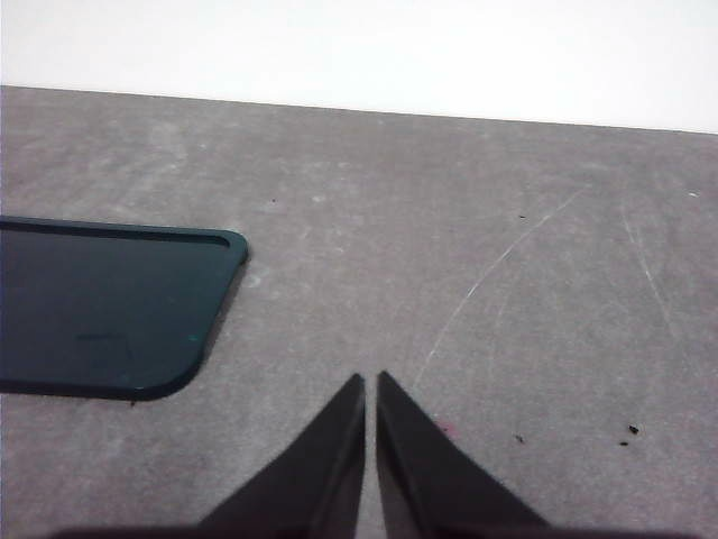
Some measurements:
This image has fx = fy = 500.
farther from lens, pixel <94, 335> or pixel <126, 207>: pixel <126, 207>
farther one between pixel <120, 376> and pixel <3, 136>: pixel <3, 136>
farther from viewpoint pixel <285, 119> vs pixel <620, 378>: pixel <285, 119>
